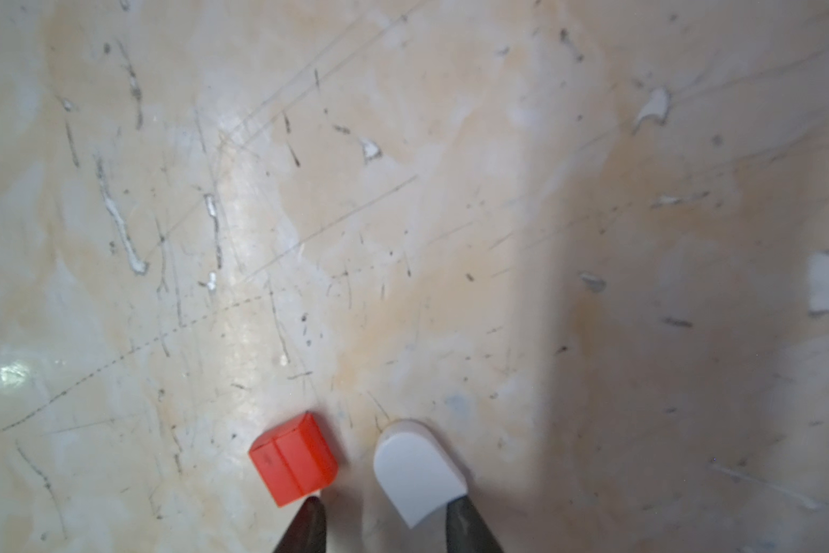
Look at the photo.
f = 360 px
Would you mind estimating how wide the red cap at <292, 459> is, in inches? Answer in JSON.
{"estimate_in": 0.7}
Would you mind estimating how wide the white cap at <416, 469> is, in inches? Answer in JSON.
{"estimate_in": 0.8}
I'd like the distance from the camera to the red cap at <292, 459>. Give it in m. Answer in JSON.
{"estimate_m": 0.089}
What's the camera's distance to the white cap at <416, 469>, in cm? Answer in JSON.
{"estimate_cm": 9.2}
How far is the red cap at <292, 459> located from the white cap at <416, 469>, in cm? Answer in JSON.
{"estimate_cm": 3.1}
